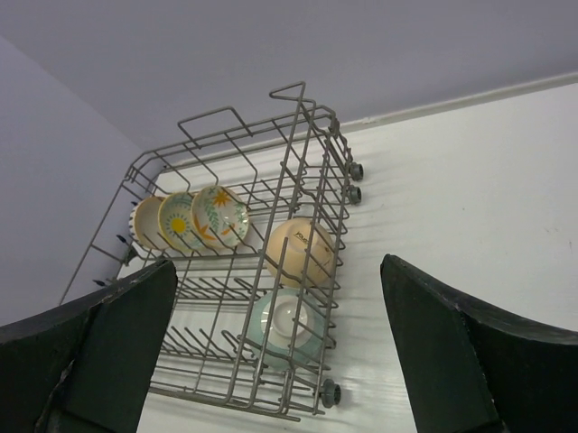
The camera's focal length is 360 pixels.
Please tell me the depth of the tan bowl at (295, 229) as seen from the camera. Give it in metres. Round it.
0.51 m

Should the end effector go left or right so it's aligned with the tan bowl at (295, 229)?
right

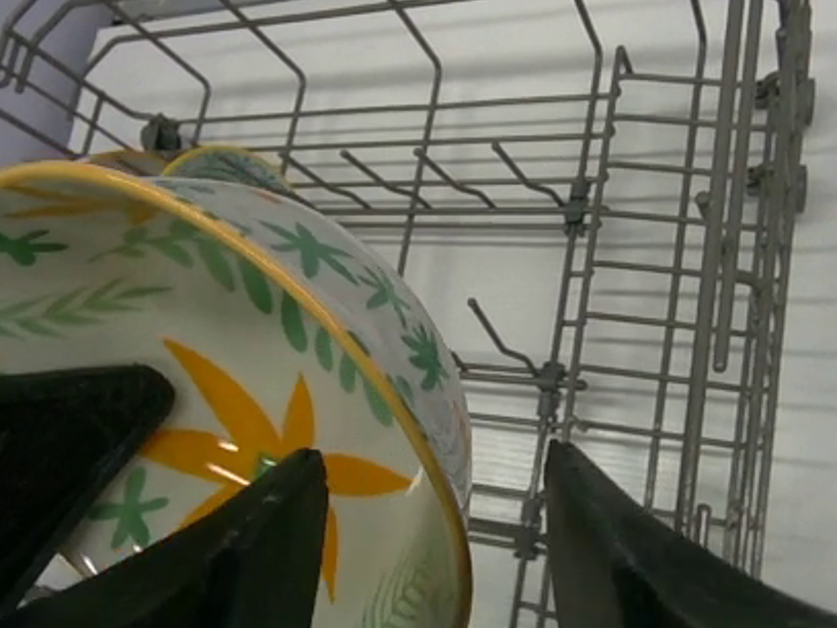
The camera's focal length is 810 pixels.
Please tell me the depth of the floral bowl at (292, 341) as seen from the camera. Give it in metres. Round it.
0.18 m

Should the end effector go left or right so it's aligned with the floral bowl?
left

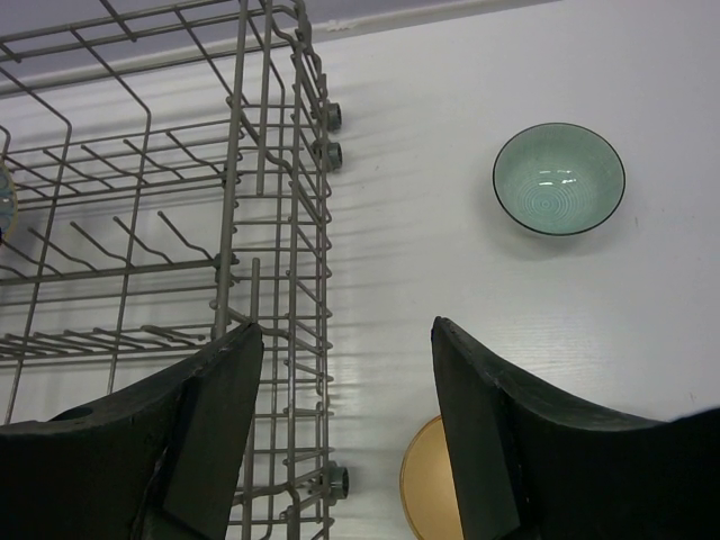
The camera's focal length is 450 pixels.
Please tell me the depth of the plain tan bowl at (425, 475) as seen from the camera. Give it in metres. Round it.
0.36 m

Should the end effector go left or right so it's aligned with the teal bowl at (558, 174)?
right

